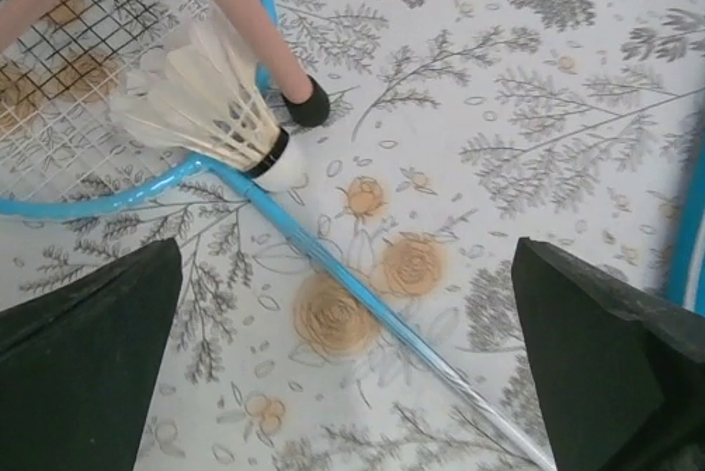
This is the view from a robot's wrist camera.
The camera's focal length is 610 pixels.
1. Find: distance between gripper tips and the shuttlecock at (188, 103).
109 mm
